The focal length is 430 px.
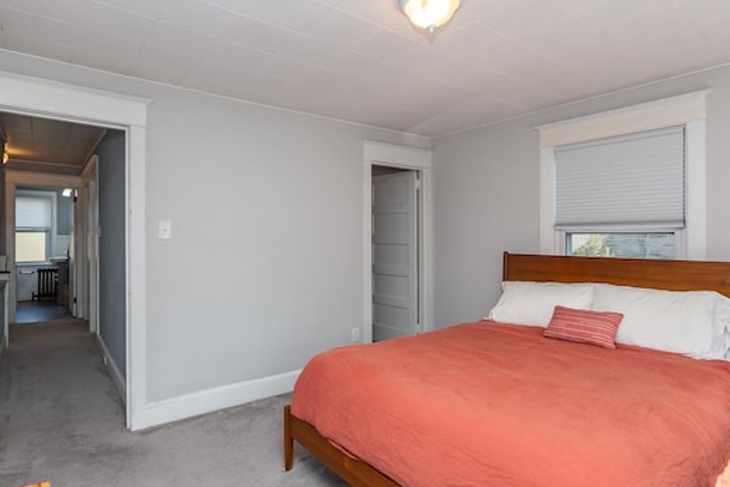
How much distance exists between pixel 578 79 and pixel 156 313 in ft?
10.7

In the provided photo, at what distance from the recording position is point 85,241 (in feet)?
21.2

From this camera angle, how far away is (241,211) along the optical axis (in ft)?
10.9

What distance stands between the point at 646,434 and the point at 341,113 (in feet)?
10.0

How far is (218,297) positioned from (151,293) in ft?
1.57

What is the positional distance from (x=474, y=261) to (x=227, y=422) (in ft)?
8.40

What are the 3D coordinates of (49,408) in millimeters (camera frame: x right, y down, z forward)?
(-2386, 1251, 3158)

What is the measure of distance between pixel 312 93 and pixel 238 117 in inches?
23.9

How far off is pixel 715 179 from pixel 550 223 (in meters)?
1.07

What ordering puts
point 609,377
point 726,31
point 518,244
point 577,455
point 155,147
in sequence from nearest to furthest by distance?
point 577,455 → point 609,377 → point 726,31 → point 155,147 → point 518,244

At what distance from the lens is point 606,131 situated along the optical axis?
10.7ft

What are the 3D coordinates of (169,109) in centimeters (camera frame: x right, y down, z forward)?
(-136, -93, 299)

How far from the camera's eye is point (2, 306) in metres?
4.76

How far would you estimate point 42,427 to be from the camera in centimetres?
284

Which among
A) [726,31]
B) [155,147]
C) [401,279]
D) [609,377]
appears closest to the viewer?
[609,377]

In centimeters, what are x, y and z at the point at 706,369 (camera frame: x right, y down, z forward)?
(165, 61, 216)

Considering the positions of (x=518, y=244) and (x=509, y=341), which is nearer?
(x=509, y=341)

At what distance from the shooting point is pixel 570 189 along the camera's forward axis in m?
3.53

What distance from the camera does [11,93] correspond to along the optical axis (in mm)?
2402

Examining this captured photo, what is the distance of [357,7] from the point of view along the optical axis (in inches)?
80.9

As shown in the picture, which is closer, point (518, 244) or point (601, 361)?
point (601, 361)

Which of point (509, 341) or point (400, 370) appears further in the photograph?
point (509, 341)

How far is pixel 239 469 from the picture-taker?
237 cm
